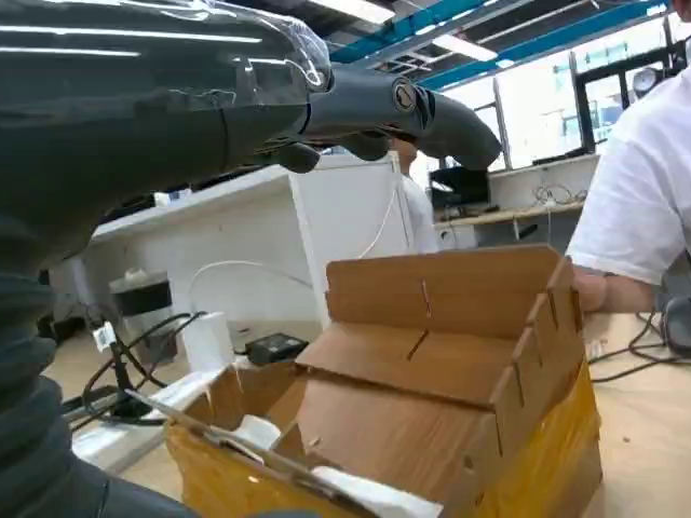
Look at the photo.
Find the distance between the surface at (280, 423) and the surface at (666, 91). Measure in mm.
~654mm
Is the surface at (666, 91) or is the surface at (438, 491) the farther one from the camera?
the surface at (666, 91)
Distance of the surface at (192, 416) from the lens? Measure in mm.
~285mm
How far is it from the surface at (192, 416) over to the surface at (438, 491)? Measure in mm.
~157mm
